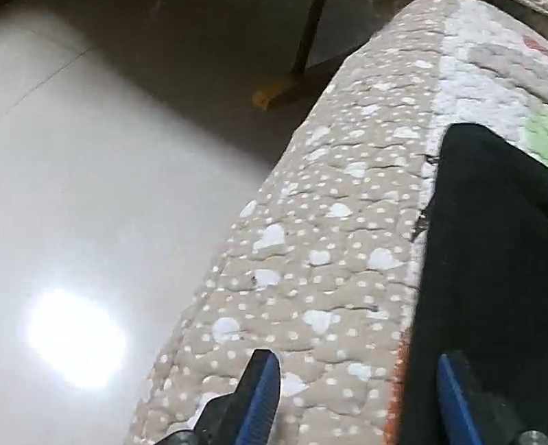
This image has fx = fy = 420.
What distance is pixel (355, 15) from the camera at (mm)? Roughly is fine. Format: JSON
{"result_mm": 977}
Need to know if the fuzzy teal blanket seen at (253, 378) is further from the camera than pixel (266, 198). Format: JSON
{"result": null}
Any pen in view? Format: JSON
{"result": false}
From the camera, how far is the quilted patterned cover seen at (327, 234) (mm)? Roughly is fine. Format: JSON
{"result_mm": 198}
